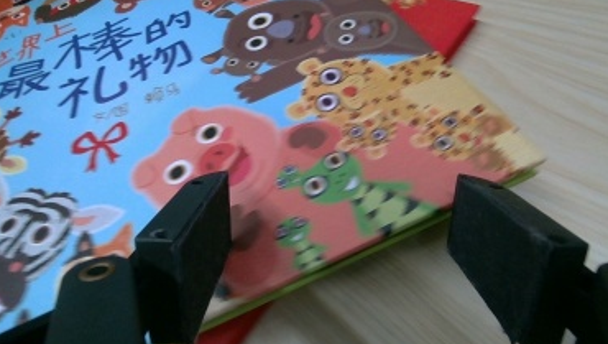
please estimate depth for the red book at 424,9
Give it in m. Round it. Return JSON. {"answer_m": 0.18}
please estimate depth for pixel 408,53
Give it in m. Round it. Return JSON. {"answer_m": 0.14}
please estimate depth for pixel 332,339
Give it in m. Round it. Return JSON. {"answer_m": 0.11}
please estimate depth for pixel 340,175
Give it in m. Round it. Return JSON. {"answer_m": 0.11}
